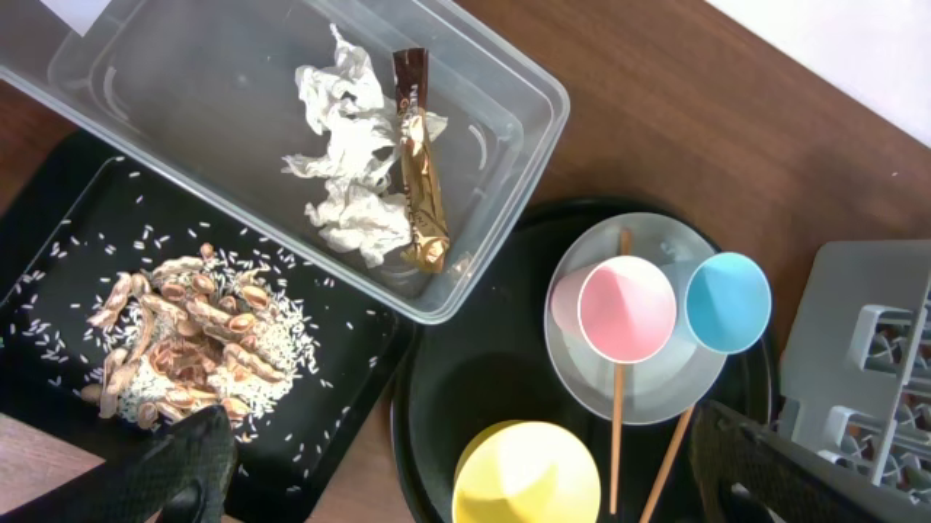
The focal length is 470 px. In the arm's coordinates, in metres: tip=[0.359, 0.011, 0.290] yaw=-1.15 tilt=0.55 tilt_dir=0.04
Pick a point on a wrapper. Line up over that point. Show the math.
Wrapper: pixel (419, 189)
Where the gripper would land: (384, 323)
Offset right in the picture ~ 0.022 m
Offset up in the picture ~ 0.102 m
Picture right, in the arm's axes = (cos(yaw), sin(yaw)) = (cos(-1.15), sin(-1.15)) = (0.408, -0.913)
Picture up, in the arm's axes = (-sin(yaw), cos(yaw)) = (0.913, 0.408)
Move = offset right * picture right + offset up * picture up = 0.022 * (0.408, -0.913) + 0.102 * (0.913, 0.408) = (0.102, 0.022) m
Goal = tip + move = (0.359, 0.011) + (0.102, 0.022) = (0.461, 0.033) m
Distance to move = sqrt(0.102**2 + 0.022**2) = 0.104 m
Lined up already (within 0.02 m)? 0.104 >= 0.02, so no
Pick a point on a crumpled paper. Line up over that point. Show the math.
Crumpled paper: pixel (342, 218)
Where the gripper would land: (384, 323)
Offset right in the picture ~ -0.033 m
Offset up in the picture ~ 0.080 m
Picture right, in the arm's axes = (cos(yaw), sin(yaw)) = (cos(-1.15), sin(-1.15)) = (0.408, -0.913)
Picture up, in the arm's axes = (-sin(yaw), cos(yaw)) = (0.913, 0.408)
Move = offset right * picture right + offset up * picture up = -0.033 * (0.408, -0.913) + 0.080 * (0.913, 0.408) = (0.060, 0.063) m
Goal = tip + move = (0.359, 0.011) + (0.060, 0.063) = (0.419, 0.074) m
Distance to move = sqrt(0.060**2 + 0.063**2) = 0.087 m
Lined up already (within 0.02 m)? 0.087 >= 0.02, so no
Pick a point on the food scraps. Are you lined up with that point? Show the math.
Food scraps: pixel (189, 342)
Where the gripper would land: (384, 323)
Offset right in the picture ~ -0.138 m
Offset up in the picture ~ -0.012 m
Picture right, in the arm's axes = (cos(yaw), sin(yaw)) = (cos(-1.15), sin(-1.15)) = (0.408, -0.913)
Picture up, in the arm's axes = (-sin(yaw), cos(yaw)) = (0.913, 0.408)
Move = offset right * picture right + offset up * picture up = -0.138 * (0.408, -0.913) + (-0.012) * (0.913, 0.408) = (-0.067, 0.121) m
Goal = tip + move = (0.359, 0.011) + (-0.067, 0.121) = (0.292, 0.132) m
Distance to move = sqrt((-0.067)**2 + 0.121**2) = 0.138 m
Lined up (within 0.02 m)? 0.138 >= 0.02, so no
